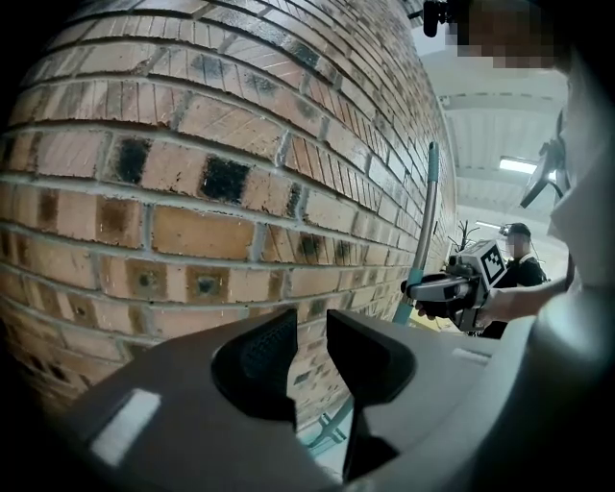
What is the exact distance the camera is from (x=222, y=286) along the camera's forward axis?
6.17 inches

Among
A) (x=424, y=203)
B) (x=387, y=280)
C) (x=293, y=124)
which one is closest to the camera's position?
(x=293, y=124)

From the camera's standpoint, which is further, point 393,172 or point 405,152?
point 405,152

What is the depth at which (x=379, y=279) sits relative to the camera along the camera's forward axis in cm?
40.2

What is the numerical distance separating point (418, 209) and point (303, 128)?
1.871 ft

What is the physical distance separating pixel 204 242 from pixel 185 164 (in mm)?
83

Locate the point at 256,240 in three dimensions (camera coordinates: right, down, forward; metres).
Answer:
(-0.065, -0.002, 0.171)

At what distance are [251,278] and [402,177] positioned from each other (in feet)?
1.506

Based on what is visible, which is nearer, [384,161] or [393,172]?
[384,161]

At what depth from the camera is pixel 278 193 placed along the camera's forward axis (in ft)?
0.567

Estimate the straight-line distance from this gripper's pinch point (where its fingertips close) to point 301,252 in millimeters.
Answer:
113

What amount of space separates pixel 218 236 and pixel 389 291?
0.572m

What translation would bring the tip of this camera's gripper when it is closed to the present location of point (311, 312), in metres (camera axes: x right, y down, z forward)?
(-0.004, 0.083, 0.151)

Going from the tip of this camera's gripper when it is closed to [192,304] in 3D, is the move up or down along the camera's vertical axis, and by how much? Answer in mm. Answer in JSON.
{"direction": "down", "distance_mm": 21}

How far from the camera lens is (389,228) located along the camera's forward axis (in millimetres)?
369

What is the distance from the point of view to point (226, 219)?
0.477 ft

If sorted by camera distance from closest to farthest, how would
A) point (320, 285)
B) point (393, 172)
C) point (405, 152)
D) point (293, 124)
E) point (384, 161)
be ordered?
point (293, 124)
point (320, 285)
point (384, 161)
point (393, 172)
point (405, 152)

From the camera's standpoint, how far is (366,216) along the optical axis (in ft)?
0.958

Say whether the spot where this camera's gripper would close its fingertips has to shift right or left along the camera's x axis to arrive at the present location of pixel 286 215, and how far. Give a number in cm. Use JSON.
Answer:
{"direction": "left", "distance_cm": 3.8}

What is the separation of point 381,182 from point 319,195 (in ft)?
0.614

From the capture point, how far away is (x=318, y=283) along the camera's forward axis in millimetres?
253

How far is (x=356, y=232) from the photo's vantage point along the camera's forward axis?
281mm

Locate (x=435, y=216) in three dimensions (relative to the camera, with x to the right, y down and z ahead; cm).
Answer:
(86.0, -17.4, 79.5)

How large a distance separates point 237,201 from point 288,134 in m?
0.108

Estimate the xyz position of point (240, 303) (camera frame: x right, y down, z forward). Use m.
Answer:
(-0.093, 0.082, 0.175)

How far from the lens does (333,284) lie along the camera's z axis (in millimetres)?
279

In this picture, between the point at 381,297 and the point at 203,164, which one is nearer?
the point at 203,164
